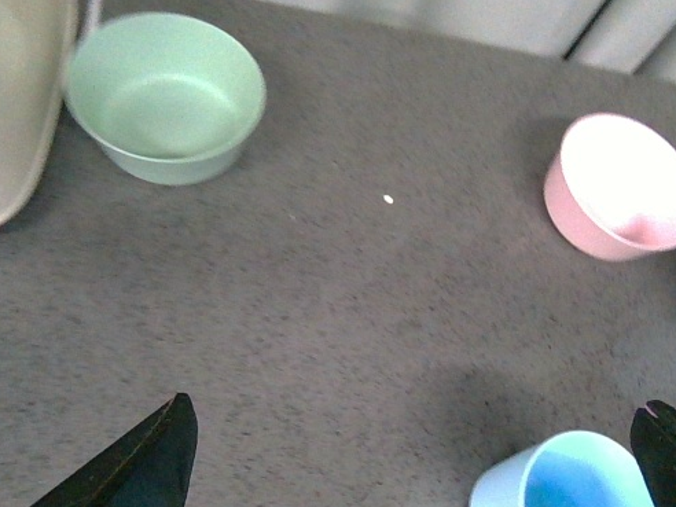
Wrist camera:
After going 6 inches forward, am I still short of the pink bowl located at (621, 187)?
Yes
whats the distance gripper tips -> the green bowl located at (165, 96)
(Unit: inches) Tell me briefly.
About 14 inches.
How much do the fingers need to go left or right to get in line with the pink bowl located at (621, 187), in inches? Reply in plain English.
8 inches to the right to line up with the pink bowl located at (621, 187).
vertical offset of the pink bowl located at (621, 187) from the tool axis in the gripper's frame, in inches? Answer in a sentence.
For the arm to point straight at the pink bowl located at (621, 187), its up/down shift in the end effector's frame is 3 inches down.
